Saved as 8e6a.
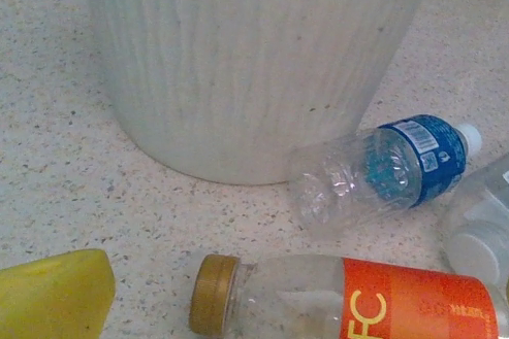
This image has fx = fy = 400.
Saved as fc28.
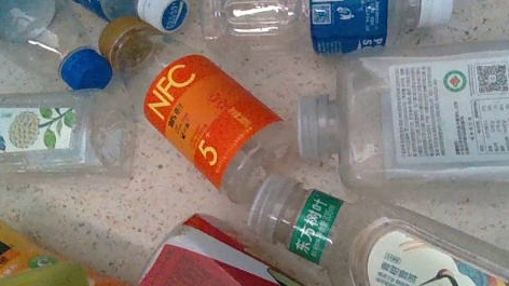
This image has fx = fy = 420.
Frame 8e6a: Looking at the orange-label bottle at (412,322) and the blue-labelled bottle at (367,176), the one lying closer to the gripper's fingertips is the orange-label bottle.
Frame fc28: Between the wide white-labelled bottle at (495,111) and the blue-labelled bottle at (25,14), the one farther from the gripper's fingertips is the blue-labelled bottle.
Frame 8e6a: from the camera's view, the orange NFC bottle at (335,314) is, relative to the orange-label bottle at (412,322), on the left.
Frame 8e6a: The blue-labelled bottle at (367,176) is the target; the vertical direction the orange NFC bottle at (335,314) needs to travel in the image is up.
